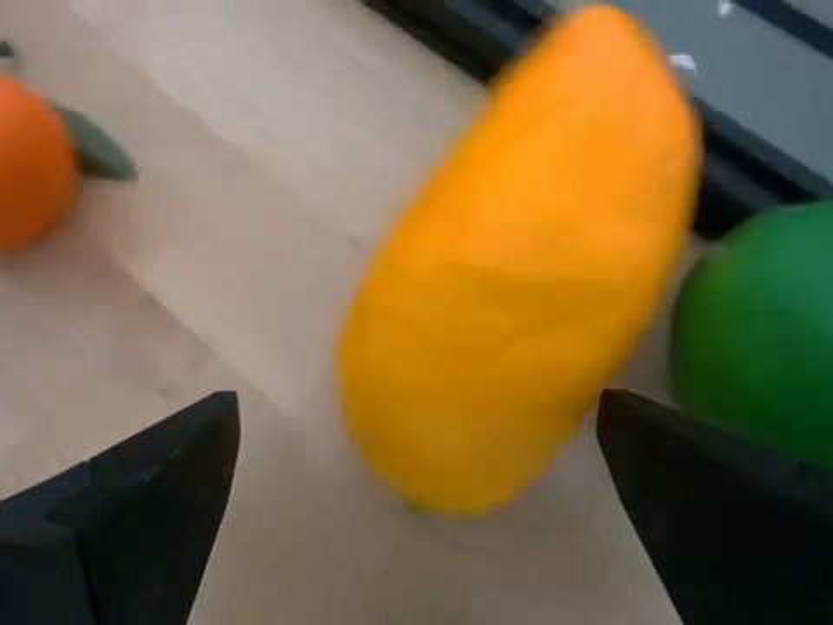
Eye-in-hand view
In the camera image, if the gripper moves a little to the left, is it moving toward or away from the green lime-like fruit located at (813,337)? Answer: away from
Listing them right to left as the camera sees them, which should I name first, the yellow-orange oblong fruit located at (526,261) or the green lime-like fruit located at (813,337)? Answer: the green lime-like fruit
